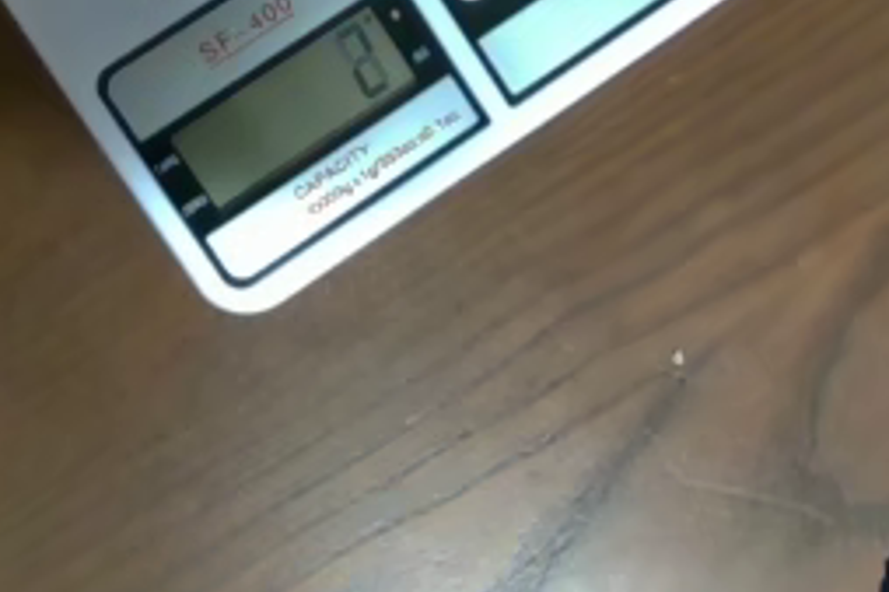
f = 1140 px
Query: will need to grip the display at x=344, y=68, how wide is it
Result: 0.7 inches
Query: How long is the display at x=344, y=68 at its longest point?
1: 2.0 inches
2: 3.7 inches
3: 6.7 inches
Result: 1
Query: Need depth of the display at x=344, y=68 from the camera.
1: 5.0 inches
2: 2.6 inches
3: 9.8 inches
4: 19.0 inches
Result: 3
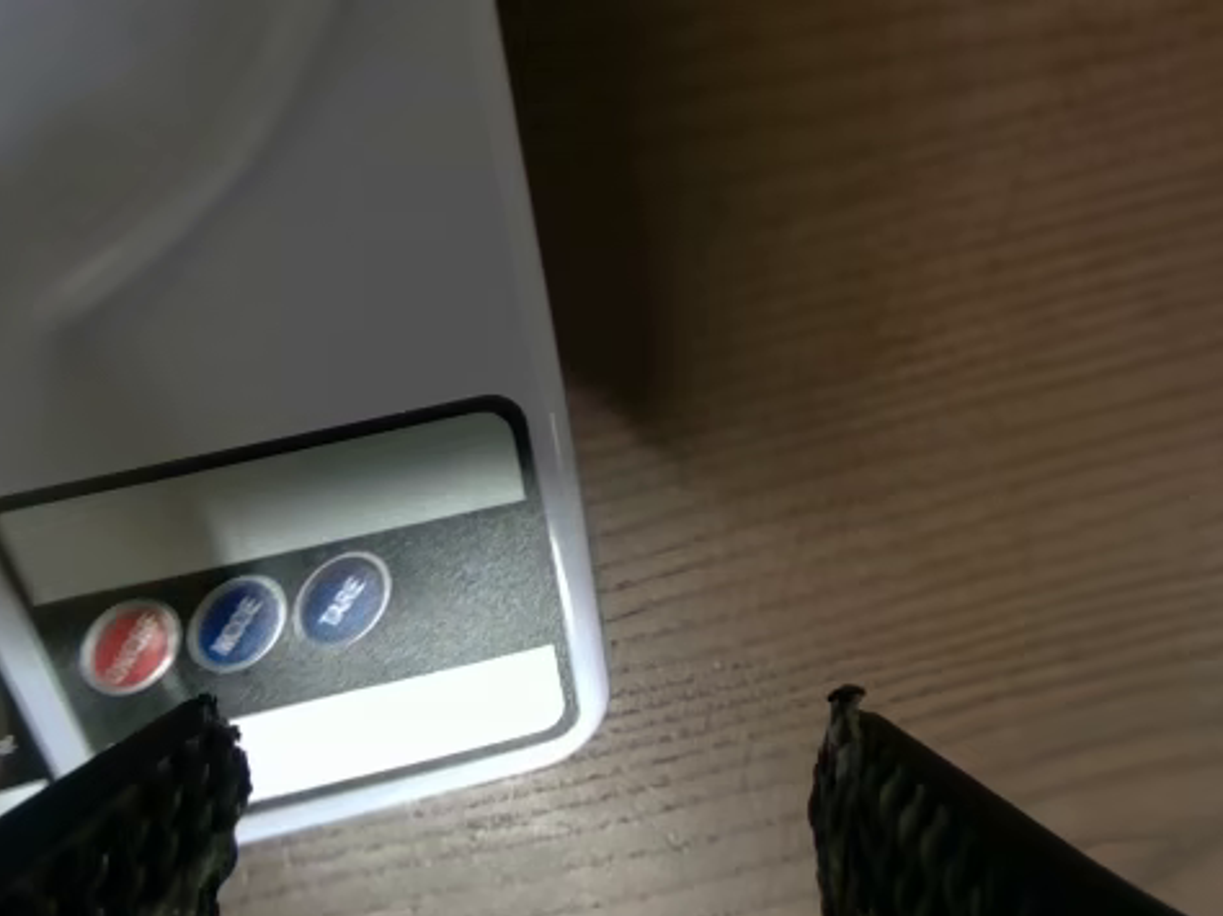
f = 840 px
Query: will need to grip the blue MODE button at x=341, y=602, how wide is it
Result: 0.6 inches
Query: Need depth of the scale at x=143, y=460 from the camera.
1: 0.9 inches
2: 4.0 inches
3: 0.5 inches
4: 1.9 inches
Result: 2
